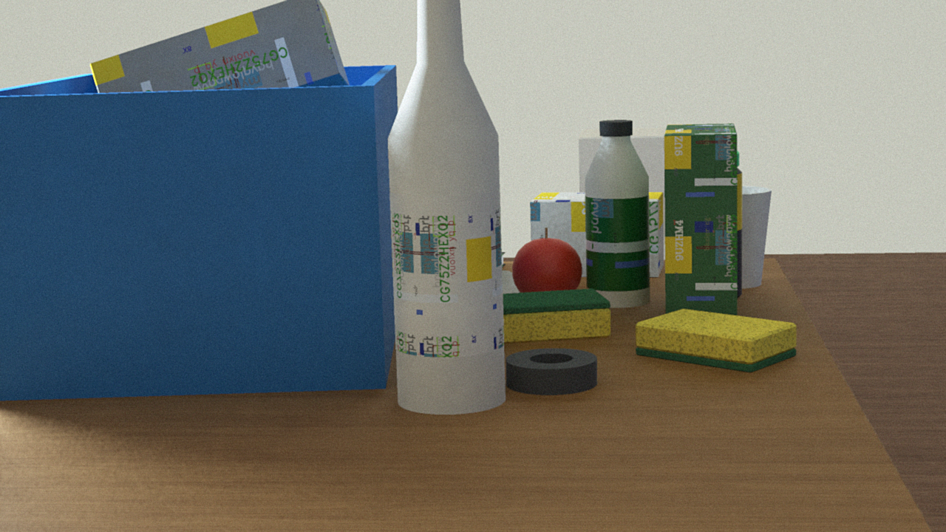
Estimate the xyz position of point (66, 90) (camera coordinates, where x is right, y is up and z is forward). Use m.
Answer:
(-0.363, 0.157, 1.346)

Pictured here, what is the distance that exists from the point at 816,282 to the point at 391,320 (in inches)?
165.65

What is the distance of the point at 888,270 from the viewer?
542.5cm

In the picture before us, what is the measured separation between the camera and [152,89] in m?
1.276

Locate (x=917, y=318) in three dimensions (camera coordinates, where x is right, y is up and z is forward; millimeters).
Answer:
(1357, -159, 4604)

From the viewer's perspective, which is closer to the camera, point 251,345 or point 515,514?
point 515,514

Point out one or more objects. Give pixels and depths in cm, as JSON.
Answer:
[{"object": "bottle", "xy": [618, 219], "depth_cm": 135.9}]

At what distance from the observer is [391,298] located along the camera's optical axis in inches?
48.10

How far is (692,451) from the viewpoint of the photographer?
92.8 centimetres

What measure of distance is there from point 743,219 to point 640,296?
0.447 feet

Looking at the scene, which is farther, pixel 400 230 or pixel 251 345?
pixel 251 345

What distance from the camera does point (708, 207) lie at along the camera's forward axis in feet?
4.065

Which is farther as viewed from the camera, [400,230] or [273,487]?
[400,230]

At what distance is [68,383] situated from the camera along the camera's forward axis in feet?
3.600

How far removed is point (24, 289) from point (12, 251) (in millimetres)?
28

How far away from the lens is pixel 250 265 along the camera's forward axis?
1084mm

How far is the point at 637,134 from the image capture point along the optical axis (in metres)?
3.855

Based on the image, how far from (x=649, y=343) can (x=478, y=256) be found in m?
0.218
